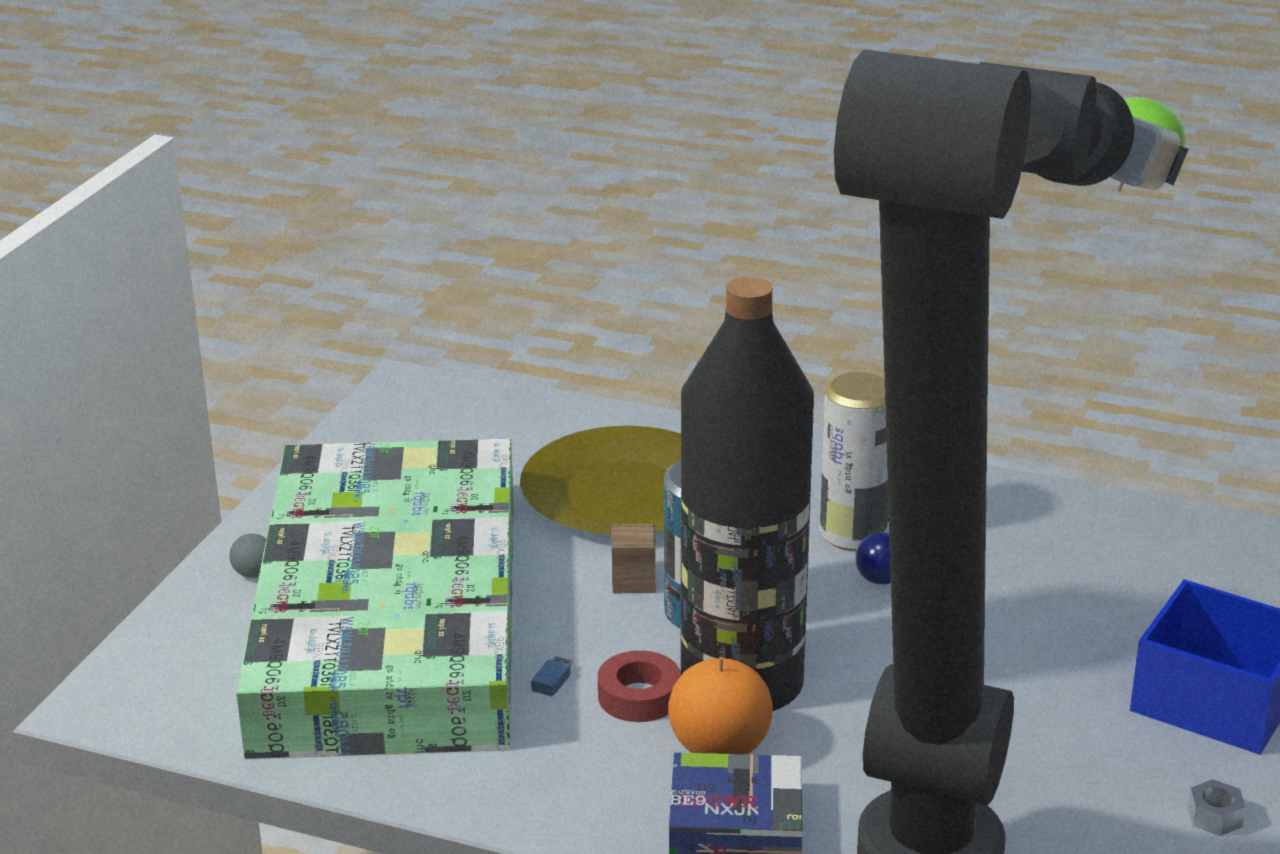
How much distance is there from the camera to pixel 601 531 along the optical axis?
169.5 centimetres

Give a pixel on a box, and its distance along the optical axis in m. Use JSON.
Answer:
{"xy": [735, 804], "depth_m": 1.393}

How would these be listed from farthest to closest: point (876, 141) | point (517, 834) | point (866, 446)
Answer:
point (866, 446) → point (517, 834) → point (876, 141)

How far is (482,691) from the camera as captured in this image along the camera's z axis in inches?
57.49

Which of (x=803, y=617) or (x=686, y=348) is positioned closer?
(x=803, y=617)

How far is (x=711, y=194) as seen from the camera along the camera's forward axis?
4.144m

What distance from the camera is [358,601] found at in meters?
1.543

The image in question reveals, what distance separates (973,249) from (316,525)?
0.730 meters

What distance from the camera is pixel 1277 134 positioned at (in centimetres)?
437.6

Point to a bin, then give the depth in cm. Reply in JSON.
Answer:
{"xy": [1207, 683], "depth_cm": 147.3}

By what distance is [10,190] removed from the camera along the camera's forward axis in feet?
13.742

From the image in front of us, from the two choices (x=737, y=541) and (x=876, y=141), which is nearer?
(x=876, y=141)

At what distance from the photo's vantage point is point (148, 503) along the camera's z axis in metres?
2.024

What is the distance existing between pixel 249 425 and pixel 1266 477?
1.550 meters

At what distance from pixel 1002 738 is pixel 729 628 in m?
0.235

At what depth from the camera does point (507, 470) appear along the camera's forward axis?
1697mm

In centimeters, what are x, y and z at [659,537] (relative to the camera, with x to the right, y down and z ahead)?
(1.5, 8.7, 171.6)

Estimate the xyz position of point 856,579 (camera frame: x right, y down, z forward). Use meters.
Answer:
(0.165, 0.116, 1.663)

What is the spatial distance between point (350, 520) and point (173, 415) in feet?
1.530
